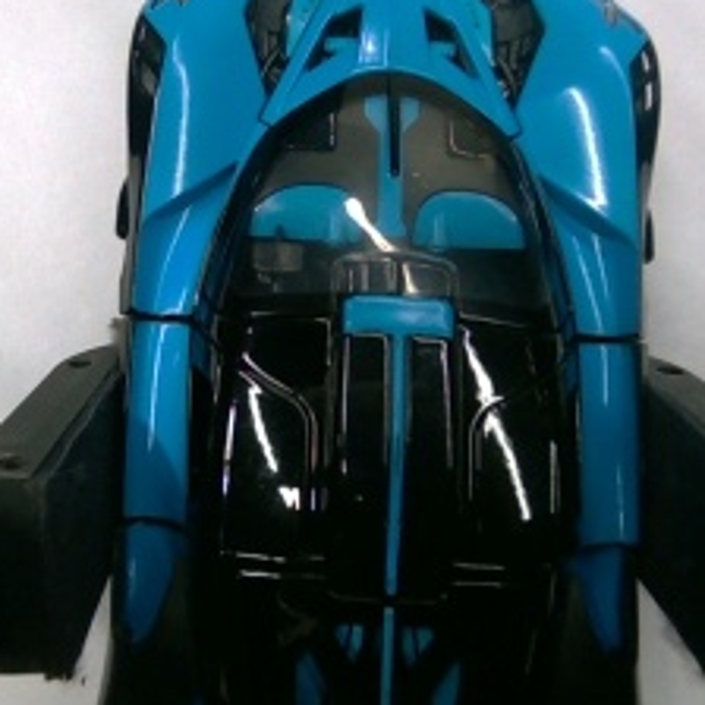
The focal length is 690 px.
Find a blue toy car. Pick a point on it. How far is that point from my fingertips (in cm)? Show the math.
Where the fingertips would meet: at (349, 376), depth ≈ 11.2 cm
Blue toy car: at (385, 231), depth ≈ 7.2 cm
Forward = object depth - fingertip depth = 7.2 - 11.2 = -4.0 cm
Right of the fingertips ≈ 0.1 cm
Down from the fingertips ≈ -1.8 cm
Distance = sqrt(forward^2 + right^2 + down^2) = sqrt((-4.0)^2 + 0.1^2 + (-1.8)^2) = 4.4 cm
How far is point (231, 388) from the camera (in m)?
0.073
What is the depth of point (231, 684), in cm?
7.3
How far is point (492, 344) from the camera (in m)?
0.072
